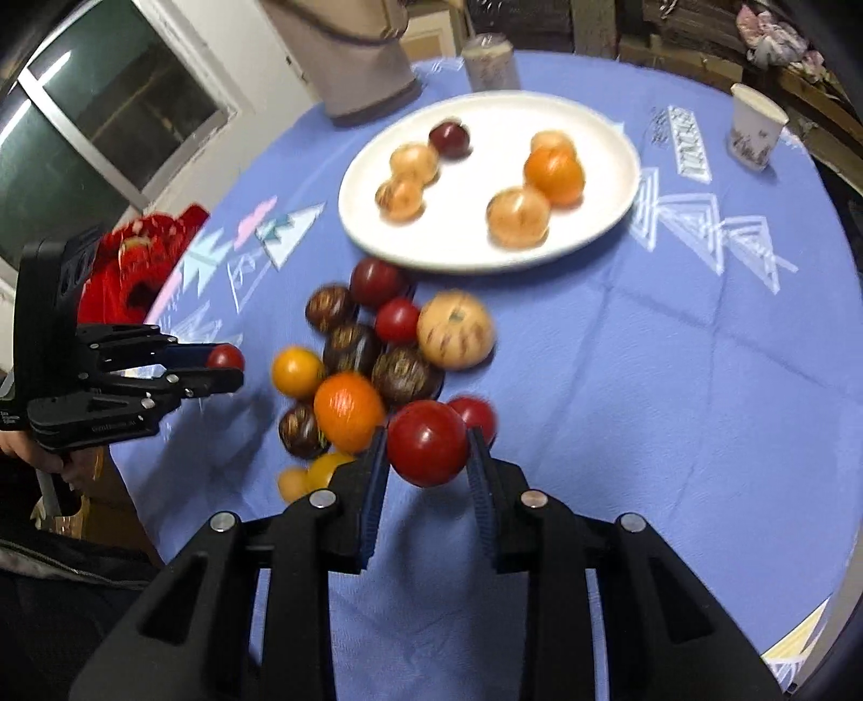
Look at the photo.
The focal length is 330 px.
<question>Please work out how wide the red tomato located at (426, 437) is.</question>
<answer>2.7 centimetres.</answer>
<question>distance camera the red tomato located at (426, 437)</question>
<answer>10.6 centimetres.</answer>
